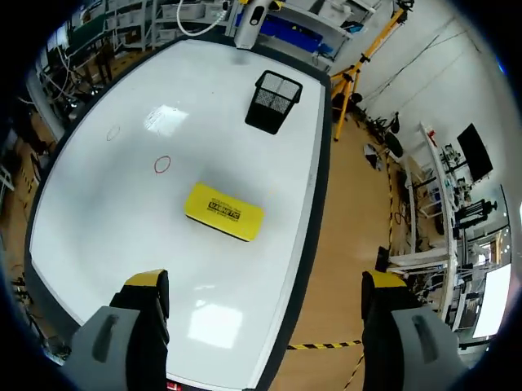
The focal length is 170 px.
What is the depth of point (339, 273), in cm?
114.4
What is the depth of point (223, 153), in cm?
28.8
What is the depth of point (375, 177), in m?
1.639
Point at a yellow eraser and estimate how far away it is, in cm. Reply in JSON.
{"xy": [213, 208], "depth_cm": 22.8}
